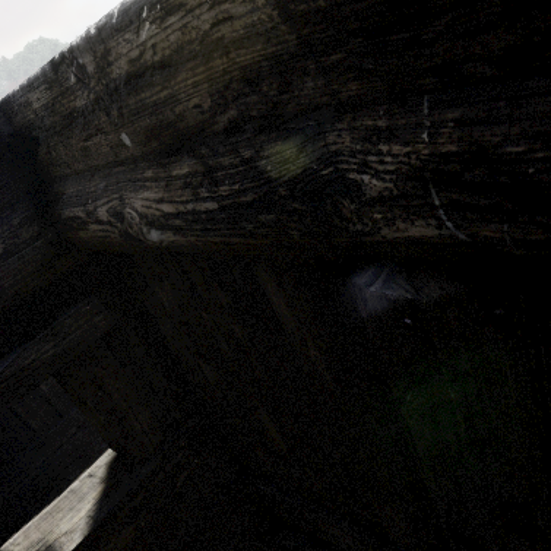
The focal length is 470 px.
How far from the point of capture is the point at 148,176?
1.54m

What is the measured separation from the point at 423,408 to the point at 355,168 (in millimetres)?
832

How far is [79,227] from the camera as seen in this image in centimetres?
215

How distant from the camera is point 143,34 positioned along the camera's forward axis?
1136mm

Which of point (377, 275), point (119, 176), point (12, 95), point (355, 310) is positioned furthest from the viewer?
point (12, 95)

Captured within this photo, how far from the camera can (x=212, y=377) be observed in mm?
2858

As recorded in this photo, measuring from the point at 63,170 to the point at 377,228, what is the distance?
1614 millimetres

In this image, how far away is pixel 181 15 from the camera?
1025 millimetres

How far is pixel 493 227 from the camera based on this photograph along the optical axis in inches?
32.1

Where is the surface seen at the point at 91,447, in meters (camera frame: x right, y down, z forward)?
(-1.88, 1.75, 5.37)

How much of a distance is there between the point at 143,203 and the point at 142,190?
4cm

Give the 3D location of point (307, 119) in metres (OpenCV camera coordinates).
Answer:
(0.07, -0.35, 1.00)

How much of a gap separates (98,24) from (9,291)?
153cm

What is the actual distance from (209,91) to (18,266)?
5.30 feet

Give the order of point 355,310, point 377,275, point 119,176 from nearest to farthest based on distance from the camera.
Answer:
point 377,275, point 355,310, point 119,176

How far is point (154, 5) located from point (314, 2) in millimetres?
446

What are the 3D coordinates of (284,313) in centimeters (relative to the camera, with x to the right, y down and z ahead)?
(4, 14, 182)

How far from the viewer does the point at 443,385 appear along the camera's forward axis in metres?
1.28

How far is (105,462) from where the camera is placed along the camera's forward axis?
3.36m

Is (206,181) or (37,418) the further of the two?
(37,418)

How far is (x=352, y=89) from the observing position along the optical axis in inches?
34.9

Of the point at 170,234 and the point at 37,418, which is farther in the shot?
the point at 37,418

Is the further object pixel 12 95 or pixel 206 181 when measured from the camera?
pixel 12 95
